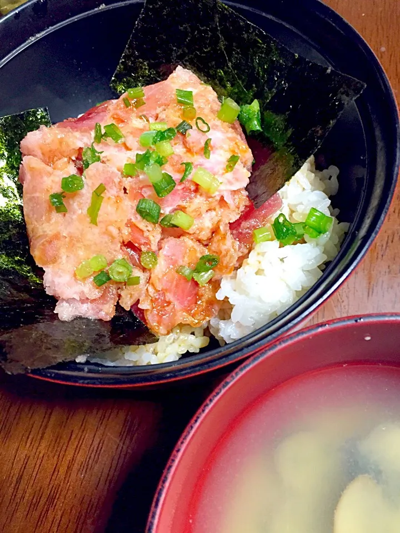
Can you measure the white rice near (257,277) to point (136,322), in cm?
about 4.5 centimetres
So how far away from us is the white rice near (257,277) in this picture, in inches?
about 10.0 inches
